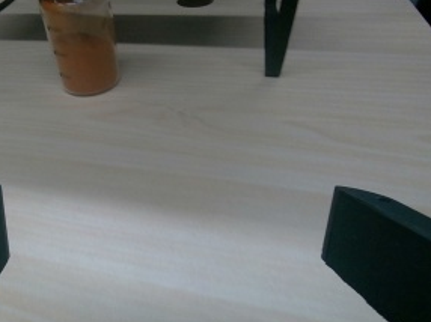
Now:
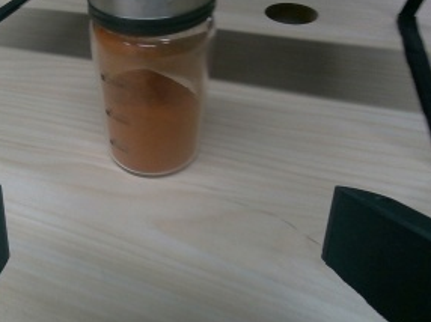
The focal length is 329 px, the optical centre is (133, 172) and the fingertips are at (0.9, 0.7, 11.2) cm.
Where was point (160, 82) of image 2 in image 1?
[83, 27]
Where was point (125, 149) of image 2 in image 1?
[69, 76]
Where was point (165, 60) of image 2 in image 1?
[84, 13]
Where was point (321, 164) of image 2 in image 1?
[194, 79]
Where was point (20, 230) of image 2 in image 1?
[7, 130]
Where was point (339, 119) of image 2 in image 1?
[212, 56]
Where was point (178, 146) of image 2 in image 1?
[101, 71]
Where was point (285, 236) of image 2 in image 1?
[166, 113]
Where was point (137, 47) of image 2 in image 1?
[66, 5]
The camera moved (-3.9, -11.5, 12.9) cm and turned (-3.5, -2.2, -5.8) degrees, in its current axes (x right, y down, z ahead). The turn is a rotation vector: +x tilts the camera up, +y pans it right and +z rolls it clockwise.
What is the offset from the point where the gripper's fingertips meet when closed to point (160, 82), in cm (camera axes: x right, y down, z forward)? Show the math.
In image 1: (83, 27)
Lens distortion: small
Corrected for the turn = (83, 27) rotated by (3.5, 2.2, 5.8) degrees = (111, -1)
Disparity in y = -1 - 82 = -83 px
Pixels from centre = -1 - 172 = -173 px
Depth = (focal length * move down - pixels from centre * move ahead) / disparity = (329 * (-11.5) - (-173) * 12.9) / (-83) = (-3783.5 - (-2231.7)) / (-83) = -1551.8 / (-83) = 18.7 cm
Right of the camera = (x - centre x) * depth / focal length = (160 - 133) * 18.7 / 329 = 1.5 cm
Down from the camera = (y - centre y) * depth / focal length = (82 - 172) * 18.7 / 329 = -5.1 cm
Offset = (right, down, depth) - fingertips = (1.5, -5.1, 18.7) - (0.9, 0.7, 11.2) = (0.6, -5.8, 7.5) cm
If I closed now, would that point be between the fingertips? no
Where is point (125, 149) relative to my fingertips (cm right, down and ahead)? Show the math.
In image 1: (69, 76)
Lens distortion: small
Corrected for the turn = (69, 76) rotated by (3.5, 2.2, 5.8) degrees = (92, 49)
Disparity in y = 49 - 149 = -100 px
Pixels from centre = 49 - 172 = -123 px
Depth = (focal length * move down - pixels from centre * move ahead) / disparity = (329 * (-11.5) - (-123) * 12.9) / (-100) = (-3783.5 - (-1586.7)) / (-100) = -2196.8 / (-100) = 22.0 cm
Right of the camera = (x - centre x) * depth / focal length = (125 - 133) * 22.0 / 329 = -0.5 cm
Down from the camera = (y - centre y) * depth / focal length = (149 - 172) * 22.0 / 329 = -1.5 cm
Offset = (right, down, depth) - fingertips = (-0.5, -1.5, 22.0) - (0.9, 0.7, 11.2) = (-1.4, -2.2, 10.8) cm
If I closed now, would that point be between the fingertips? no
